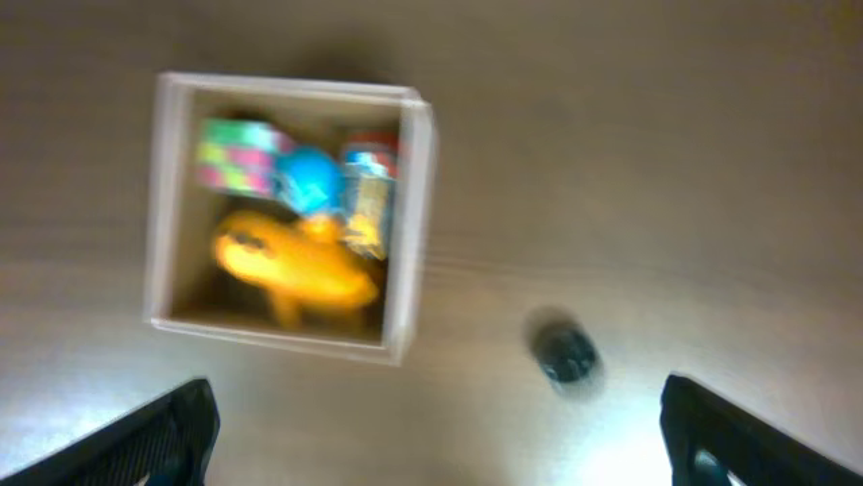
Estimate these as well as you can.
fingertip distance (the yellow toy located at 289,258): 28 cm
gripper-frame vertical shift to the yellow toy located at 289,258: 9 cm down
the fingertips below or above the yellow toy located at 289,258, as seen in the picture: below
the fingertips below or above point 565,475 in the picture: above
